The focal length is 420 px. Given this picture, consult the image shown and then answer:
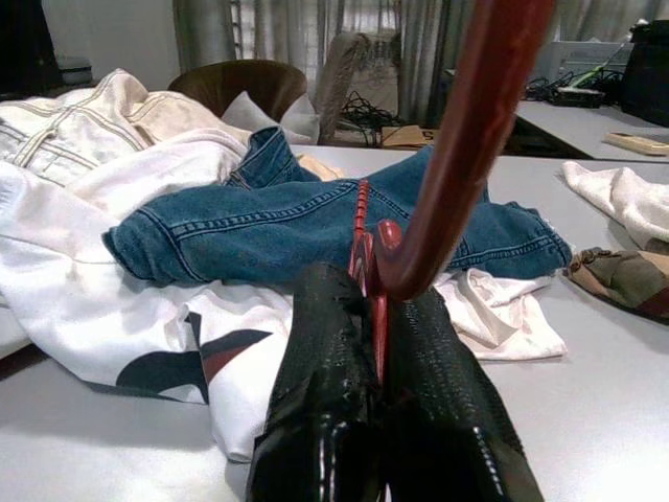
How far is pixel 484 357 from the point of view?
297 millimetres

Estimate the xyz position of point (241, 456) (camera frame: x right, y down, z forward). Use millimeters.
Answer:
(-45, 102, 208)

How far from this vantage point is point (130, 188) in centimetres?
34.6

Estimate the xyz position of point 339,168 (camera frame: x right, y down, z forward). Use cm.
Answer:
(0.7, -12.4, 67.2)

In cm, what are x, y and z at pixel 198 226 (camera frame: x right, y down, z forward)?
(-8.8, -1.4, 27.3)

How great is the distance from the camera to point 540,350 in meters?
0.304

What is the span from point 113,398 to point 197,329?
0.273 ft

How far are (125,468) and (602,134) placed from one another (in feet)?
3.483

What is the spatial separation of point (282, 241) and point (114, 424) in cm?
14.9

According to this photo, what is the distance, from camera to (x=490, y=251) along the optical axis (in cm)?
36.4

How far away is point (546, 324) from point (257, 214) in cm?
23.3

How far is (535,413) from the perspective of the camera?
0.870 ft

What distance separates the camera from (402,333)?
0.224ft

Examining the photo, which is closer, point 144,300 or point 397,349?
point 397,349

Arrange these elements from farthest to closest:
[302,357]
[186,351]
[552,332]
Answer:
[552,332], [186,351], [302,357]

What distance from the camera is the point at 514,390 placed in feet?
0.922

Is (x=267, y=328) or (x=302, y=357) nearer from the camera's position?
(x=302, y=357)

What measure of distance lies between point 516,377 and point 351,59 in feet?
4.063

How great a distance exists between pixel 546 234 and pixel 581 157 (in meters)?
0.539

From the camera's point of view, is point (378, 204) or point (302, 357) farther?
point (378, 204)

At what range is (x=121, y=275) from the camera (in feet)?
0.910

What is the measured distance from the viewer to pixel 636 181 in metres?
0.604

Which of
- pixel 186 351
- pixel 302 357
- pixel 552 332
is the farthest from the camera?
pixel 552 332
